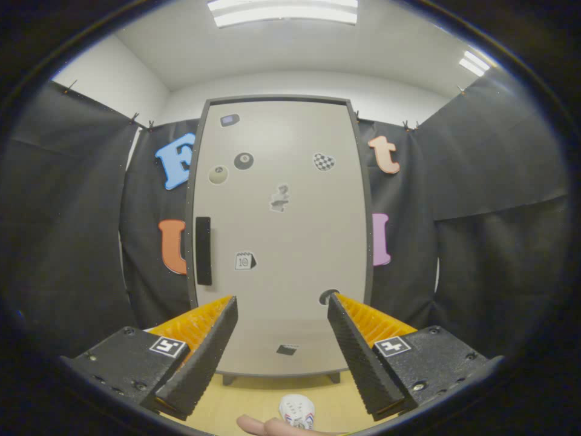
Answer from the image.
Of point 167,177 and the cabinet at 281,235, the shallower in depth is the cabinet at 281,235.
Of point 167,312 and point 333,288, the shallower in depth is point 333,288.
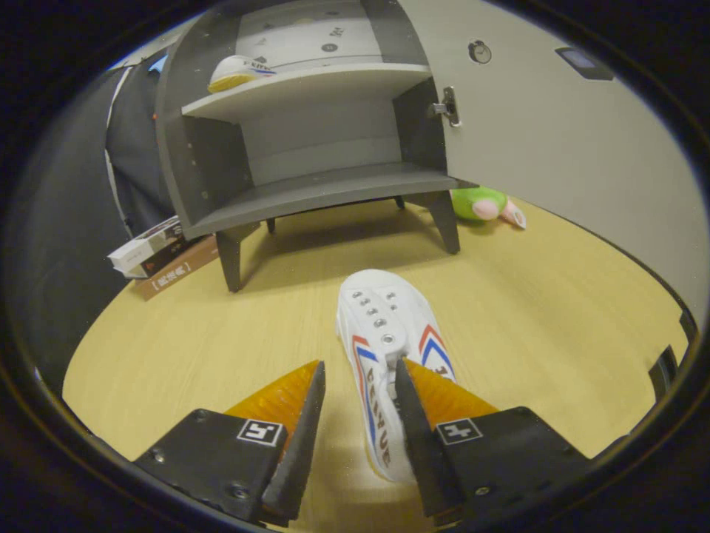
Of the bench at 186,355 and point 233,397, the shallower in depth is point 233,397.
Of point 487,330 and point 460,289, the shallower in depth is point 487,330.
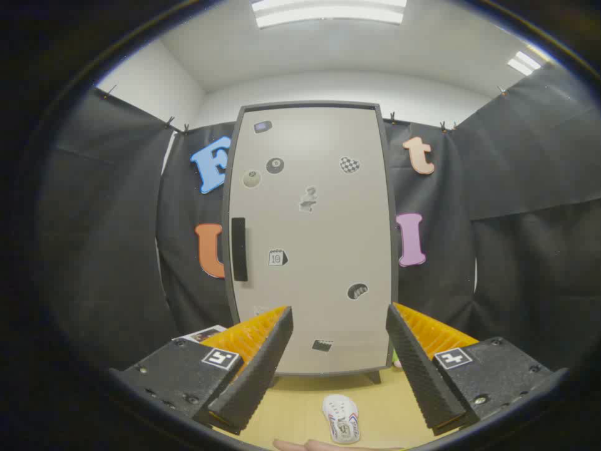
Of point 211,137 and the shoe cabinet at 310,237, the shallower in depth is the shoe cabinet at 310,237.
